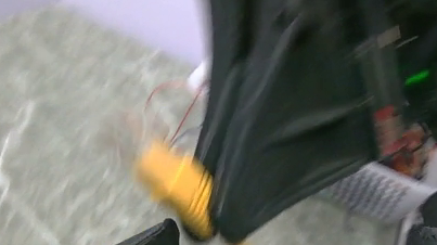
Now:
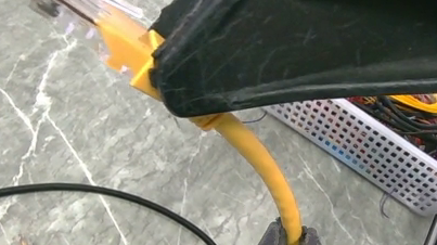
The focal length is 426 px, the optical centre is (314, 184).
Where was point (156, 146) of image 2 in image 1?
[117, 205]
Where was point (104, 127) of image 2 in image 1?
[64, 195]
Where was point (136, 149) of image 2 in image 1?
[98, 210]
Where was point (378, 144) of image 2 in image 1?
hidden
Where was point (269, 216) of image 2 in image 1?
out of view
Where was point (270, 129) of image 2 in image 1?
hidden
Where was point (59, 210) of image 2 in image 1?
out of view
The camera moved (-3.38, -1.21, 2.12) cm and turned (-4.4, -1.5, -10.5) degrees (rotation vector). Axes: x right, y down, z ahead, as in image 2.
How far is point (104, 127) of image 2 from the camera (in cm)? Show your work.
Match in image 1: (64, 195)
Lens distortion: small
Without the rotation = (64, 195) rotated by (4.4, 1.5, 10.5) degrees = (83, 118)
Parallax in x = 83 - 104 = -21 px
Pixels from centre = 83 - 314 = -231 px
Depth = (focal length · move right - pixels from centre · move ahead) / parallax = (426 · (-3.38) - (-231) · 2.12) / (-21) = (-1439.88 - (-489.72)) / (-21) = -950.16 / (-21) = 45.2 cm
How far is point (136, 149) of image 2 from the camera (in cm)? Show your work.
Match in image 1: (98, 210)
Lens distortion: small
Without the rotation = (98, 210) rotated by (4.4, 1.5, 10.5) degrees = (113, 139)
Parallax in x = 113 - 136 = -23 px
Pixels from centre = 113 - 314 = -201 px
Depth = (focal length · move right - pixels from centre · move ahead) / parallax = (426 · (-3.38) - (-201) · 2.12) / (-23) = (-1439.88 - (-426.12)) / (-23) = -1013.76 / (-23) = 44.1 cm
